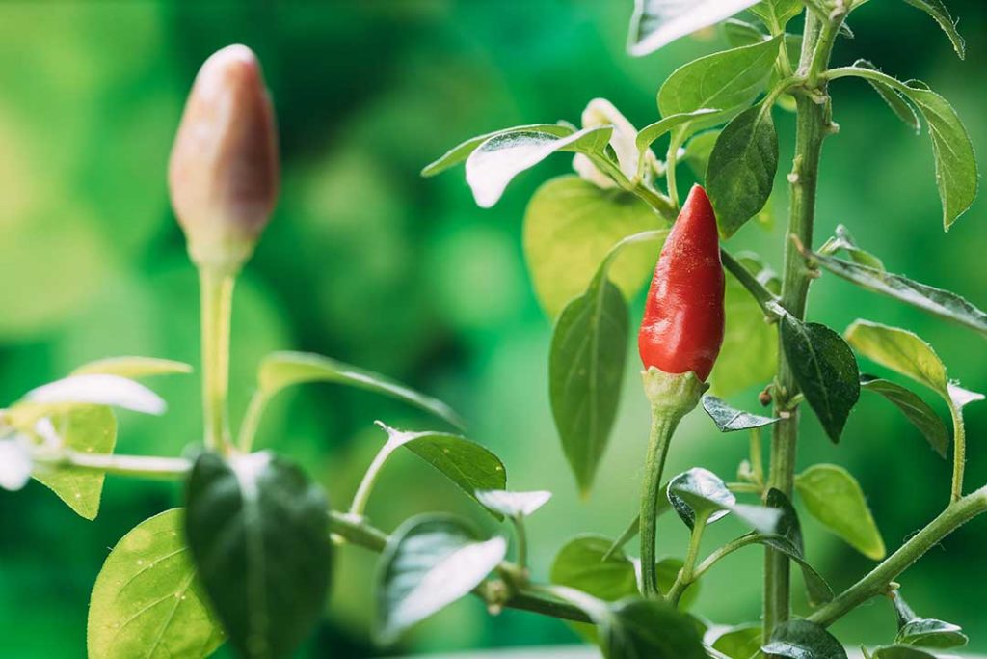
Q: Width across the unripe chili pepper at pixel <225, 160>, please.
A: 1.3 cm
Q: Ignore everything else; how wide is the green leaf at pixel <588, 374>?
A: 1.2 cm
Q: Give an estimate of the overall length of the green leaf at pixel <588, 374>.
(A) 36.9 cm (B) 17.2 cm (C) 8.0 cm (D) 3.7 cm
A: (D) 3.7 cm
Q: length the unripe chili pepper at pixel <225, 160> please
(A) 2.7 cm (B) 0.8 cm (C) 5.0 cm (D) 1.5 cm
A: (A) 2.7 cm
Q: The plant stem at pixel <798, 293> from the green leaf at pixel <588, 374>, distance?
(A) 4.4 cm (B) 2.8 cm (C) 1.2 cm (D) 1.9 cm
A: (A) 4.4 cm
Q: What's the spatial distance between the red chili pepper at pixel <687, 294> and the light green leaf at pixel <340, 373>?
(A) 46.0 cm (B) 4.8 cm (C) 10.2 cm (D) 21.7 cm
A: (B) 4.8 cm
